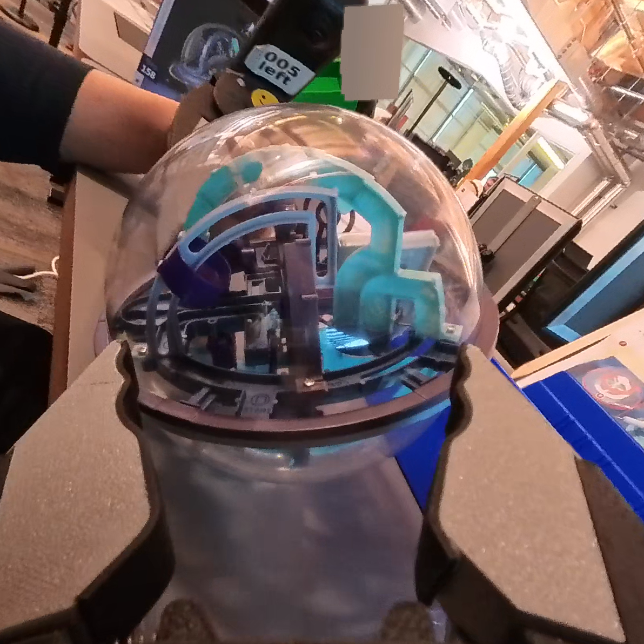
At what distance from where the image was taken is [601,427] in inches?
15.61

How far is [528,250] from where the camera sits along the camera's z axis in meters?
1.00

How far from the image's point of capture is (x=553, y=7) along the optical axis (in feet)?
17.62

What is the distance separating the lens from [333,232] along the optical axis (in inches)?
5.61

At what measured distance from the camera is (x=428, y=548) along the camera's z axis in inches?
2.78

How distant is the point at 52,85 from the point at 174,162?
244 millimetres

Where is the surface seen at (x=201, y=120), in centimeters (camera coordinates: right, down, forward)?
(-7.3, -11.7, 27.4)

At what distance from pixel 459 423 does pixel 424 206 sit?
8.5cm

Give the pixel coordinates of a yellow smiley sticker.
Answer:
(262, 98)

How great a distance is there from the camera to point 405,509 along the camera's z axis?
27.4cm

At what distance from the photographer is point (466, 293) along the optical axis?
0.500 feet

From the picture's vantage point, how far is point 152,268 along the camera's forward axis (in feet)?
0.49

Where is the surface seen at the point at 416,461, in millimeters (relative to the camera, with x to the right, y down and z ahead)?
(65, 100, 298)
